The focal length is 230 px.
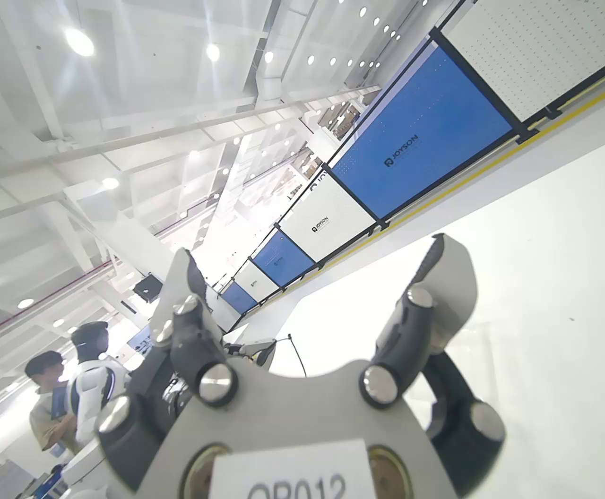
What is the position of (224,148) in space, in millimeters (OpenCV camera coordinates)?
(-2013, -2227, 5188)

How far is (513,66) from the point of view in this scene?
1.412m

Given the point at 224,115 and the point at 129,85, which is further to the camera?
the point at 224,115

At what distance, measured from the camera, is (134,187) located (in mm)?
4243

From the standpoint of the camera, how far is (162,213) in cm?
514.7

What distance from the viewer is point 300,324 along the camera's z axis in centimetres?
72.8

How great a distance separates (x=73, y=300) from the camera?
174.51 inches

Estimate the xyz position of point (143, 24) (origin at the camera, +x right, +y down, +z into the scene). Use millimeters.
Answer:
(-2052, -2688, 2597)

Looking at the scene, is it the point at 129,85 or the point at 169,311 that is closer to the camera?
the point at 169,311

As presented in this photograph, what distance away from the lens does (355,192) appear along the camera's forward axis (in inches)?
100.57

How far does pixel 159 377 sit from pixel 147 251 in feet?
16.781

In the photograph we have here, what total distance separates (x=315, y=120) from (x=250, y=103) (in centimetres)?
183.3

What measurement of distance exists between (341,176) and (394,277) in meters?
2.188

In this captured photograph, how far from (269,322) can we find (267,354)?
3.332 meters

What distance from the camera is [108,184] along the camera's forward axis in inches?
146.01

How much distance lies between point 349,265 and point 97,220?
4518 mm

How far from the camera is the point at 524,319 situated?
234 millimetres

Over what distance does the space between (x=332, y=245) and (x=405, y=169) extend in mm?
1440

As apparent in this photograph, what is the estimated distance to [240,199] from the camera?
5.951 m

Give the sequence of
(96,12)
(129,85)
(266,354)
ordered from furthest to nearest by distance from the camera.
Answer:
1. (129,85)
2. (96,12)
3. (266,354)

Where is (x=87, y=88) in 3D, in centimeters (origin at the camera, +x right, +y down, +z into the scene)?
(-289.6, -198.7, 272.4)

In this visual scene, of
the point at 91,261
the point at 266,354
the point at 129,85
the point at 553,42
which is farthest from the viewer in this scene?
the point at 91,261

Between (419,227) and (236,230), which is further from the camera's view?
(236,230)
